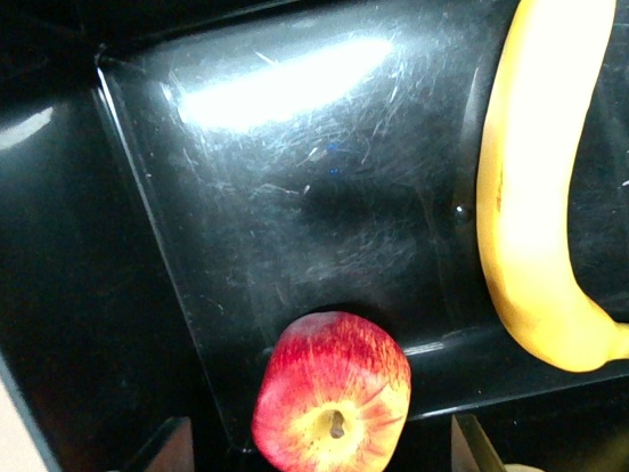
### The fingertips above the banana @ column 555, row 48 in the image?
No.

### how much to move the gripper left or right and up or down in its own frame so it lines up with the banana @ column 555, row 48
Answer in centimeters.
8.8 centimeters to the right / 14.2 centimeters up.

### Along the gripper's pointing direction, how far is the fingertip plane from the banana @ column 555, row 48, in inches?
0.6 inches.

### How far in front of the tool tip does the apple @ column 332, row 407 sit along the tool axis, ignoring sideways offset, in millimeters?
12 millimeters.

